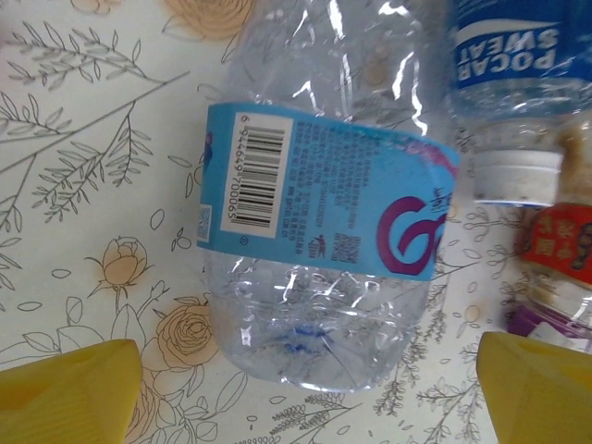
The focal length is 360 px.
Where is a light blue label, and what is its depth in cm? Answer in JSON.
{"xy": [302, 189], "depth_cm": 10.9}
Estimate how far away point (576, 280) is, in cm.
15.5
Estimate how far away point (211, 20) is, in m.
0.145
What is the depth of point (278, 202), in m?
0.108
